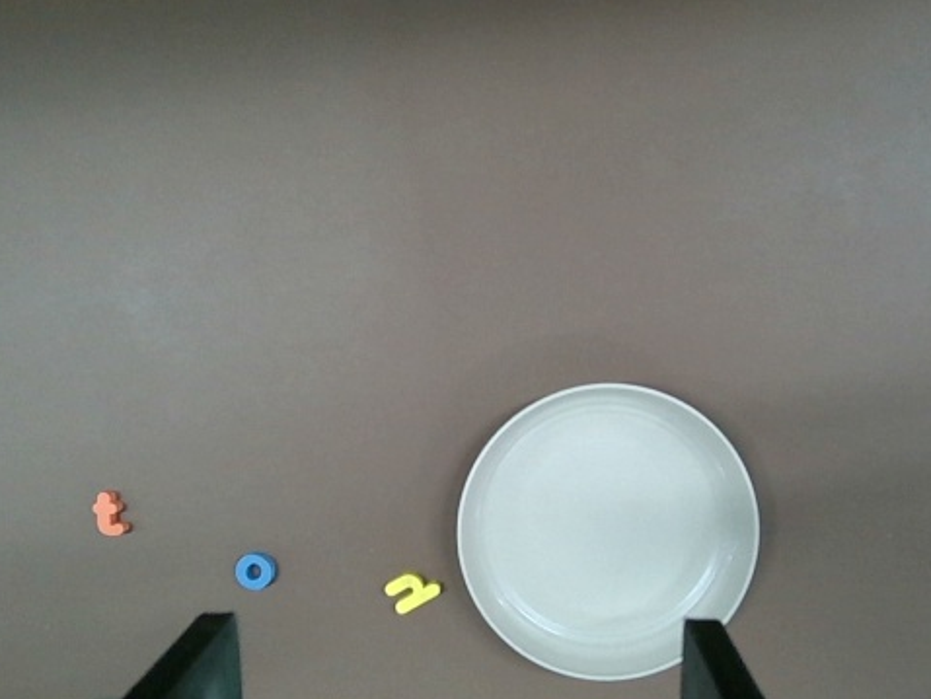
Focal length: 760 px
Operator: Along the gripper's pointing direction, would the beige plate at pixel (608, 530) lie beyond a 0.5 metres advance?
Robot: No.
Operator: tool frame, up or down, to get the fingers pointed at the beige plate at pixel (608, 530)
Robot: Down.
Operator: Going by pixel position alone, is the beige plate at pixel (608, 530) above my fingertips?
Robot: Yes.
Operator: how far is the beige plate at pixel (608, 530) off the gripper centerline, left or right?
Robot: Right: 0.076 metres.
